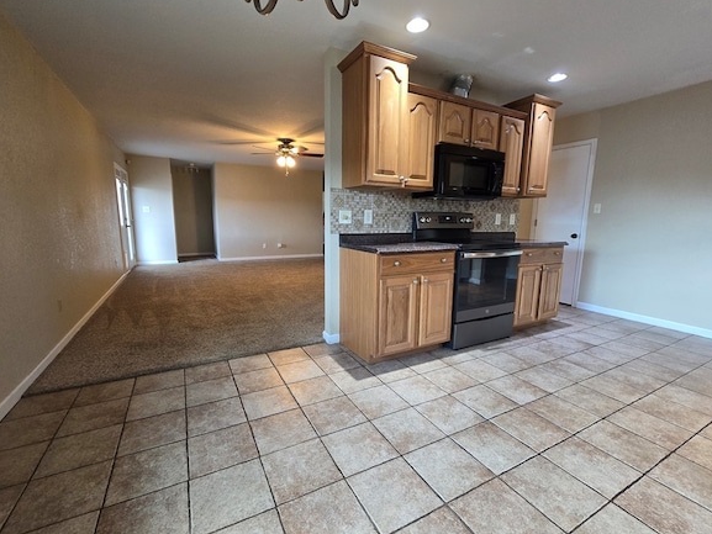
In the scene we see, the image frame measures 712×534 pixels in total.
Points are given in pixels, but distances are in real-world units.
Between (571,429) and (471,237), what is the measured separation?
213 cm

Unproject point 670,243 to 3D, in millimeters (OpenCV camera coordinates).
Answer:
(3349, -240, 3477)

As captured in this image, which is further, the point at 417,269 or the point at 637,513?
the point at 417,269

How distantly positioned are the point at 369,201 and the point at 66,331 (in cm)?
291

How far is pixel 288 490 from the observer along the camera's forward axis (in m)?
1.34

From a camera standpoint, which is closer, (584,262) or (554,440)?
(554,440)

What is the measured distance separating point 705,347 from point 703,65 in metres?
2.50

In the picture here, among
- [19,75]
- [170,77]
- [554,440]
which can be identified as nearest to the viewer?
[554,440]

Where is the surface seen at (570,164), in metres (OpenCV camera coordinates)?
(2.82, -1.33, 4.32)

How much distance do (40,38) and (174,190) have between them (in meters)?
6.66

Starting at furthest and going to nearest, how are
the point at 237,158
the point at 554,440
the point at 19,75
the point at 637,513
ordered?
the point at 237,158 → the point at 19,75 → the point at 554,440 → the point at 637,513

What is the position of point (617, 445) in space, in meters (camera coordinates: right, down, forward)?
(1.35, 0.93, 1.64)

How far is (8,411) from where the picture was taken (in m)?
1.84

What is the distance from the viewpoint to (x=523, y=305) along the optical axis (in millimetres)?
3216

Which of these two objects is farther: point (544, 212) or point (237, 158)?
point (237, 158)

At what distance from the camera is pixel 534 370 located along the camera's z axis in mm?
2465

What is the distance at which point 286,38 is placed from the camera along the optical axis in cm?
251

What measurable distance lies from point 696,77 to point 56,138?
5919 millimetres

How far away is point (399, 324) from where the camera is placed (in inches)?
98.7

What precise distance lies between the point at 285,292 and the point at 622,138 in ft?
15.3

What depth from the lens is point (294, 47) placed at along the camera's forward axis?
2651 mm

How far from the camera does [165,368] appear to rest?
2.40m

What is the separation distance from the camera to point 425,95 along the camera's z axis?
8.93ft
